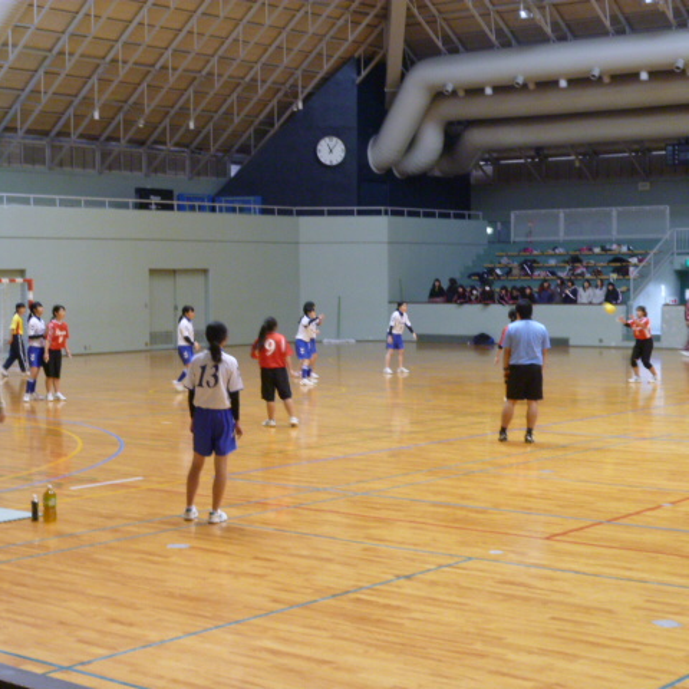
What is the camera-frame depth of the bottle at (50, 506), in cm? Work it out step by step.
Edge pixels: (49, 485), (49, 523)
Actual size across the line of sight ≈ 32.2 cm
Size in pixels = 523 - 485 = 38 px
Focal length ≈ 1510 px
Distance from the camera = focal length * actual size / size in pixels = 1510 * 32.2 / 38 = 1279.5 cm
